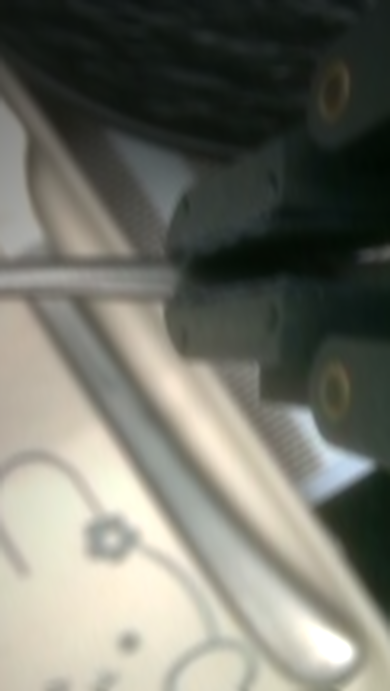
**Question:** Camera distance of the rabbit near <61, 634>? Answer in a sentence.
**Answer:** From where the picture was taken, the rabbit near <61, 634> is about 158 mm away.

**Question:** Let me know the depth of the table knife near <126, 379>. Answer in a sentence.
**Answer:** Along the camera's viewing axis, the table knife near <126, 379> is 154 mm out.

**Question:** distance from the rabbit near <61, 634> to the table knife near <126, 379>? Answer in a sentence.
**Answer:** The distance separating the rabbit near <61, 634> and the table knife near <126, 379> is roughly 61 mm.

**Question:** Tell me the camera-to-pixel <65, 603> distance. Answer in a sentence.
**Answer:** The depth of pixel <65, 603> is 158 mm.

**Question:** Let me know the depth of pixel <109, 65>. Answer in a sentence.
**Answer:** Looking through the camera, pixel <109, 65> is about 143 mm away.

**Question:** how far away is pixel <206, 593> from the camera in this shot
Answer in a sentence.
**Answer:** The camera sees pixel <206, 593> at a depth of 155 mm.

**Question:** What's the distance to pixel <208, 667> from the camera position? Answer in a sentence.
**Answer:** The distance from the camera to pixel <208, 667> is 155 mm.

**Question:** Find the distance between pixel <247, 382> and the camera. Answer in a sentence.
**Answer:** The camera sees pixel <247, 382> at a depth of 157 mm.

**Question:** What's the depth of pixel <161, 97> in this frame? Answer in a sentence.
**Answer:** The range from the camera to pixel <161, 97> is 141 mm.

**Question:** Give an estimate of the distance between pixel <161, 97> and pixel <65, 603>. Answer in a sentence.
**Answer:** Measured in 3D, the distance from pixel <161, 97> to pixel <65, 603> is 113 mm.

